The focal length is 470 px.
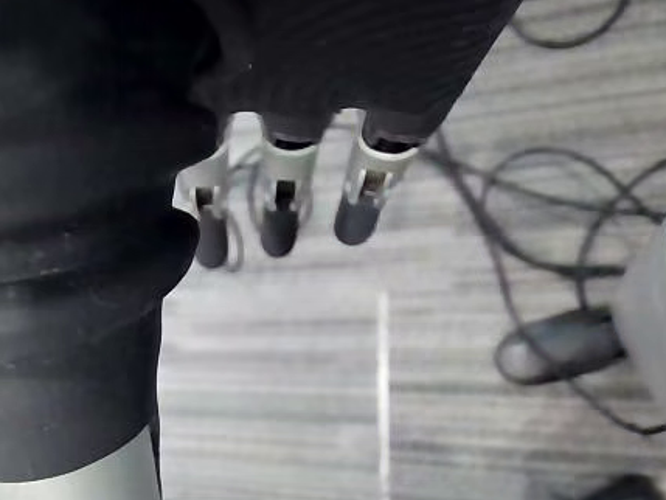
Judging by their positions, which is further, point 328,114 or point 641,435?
point 641,435

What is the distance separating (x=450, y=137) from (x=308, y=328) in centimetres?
28.9

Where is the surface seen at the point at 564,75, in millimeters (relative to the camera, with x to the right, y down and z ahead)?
(251, -190, 592)

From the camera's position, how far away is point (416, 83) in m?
0.081

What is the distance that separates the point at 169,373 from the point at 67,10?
2.196ft

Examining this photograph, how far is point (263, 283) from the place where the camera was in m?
0.629

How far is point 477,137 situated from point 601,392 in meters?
0.316

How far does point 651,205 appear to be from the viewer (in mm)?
561

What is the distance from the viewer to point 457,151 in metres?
0.605

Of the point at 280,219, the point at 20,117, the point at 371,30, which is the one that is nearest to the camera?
the point at 20,117

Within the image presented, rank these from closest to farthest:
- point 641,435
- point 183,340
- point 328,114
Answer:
point 328,114 → point 641,435 → point 183,340

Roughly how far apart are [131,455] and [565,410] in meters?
0.586

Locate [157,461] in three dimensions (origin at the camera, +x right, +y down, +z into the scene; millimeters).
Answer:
(-29, 35, 71)

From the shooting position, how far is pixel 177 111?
0.161 ft

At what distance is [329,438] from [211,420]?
0.168m

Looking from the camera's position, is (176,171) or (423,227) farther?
(423,227)

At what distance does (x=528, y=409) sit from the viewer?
55.7 cm

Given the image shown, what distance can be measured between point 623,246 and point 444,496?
342 millimetres

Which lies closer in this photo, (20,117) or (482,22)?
(20,117)

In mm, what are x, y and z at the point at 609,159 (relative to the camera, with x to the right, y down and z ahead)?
(293, -95, 574)

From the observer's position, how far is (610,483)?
1.749ft

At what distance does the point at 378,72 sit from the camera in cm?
7.6

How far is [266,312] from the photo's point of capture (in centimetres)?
62.4
